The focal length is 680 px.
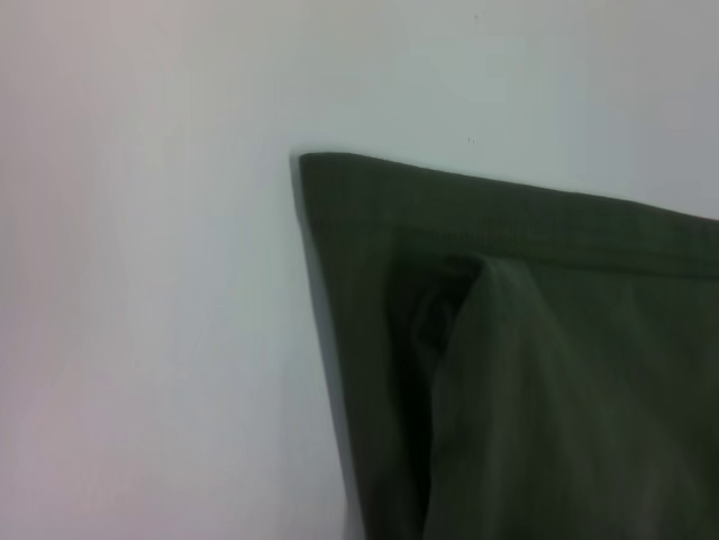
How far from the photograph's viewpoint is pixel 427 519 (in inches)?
7.68

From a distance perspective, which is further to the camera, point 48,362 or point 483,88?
point 483,88

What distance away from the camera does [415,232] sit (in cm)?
21.0

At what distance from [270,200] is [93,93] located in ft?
0.17

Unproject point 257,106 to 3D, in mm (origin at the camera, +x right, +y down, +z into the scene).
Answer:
(-26, -47, 190)

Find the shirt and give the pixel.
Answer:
[527,371]

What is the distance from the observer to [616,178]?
26.5 cm

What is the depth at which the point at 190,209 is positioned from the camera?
17.5 centimetres

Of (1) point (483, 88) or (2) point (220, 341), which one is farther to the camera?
(1) point (483, 88)

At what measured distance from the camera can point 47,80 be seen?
163mm

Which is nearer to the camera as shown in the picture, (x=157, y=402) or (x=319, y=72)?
(x=157, y=402)

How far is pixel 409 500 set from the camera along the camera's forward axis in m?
0.19

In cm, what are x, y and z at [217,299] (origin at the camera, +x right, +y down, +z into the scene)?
(-3.4, 0.6, 17.5)

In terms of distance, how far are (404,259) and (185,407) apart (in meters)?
0.08

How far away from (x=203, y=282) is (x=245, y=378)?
0.087 feet

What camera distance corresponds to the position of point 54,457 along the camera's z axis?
5.96 inches

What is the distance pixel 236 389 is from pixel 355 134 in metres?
0.08

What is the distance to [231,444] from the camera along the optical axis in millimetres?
171
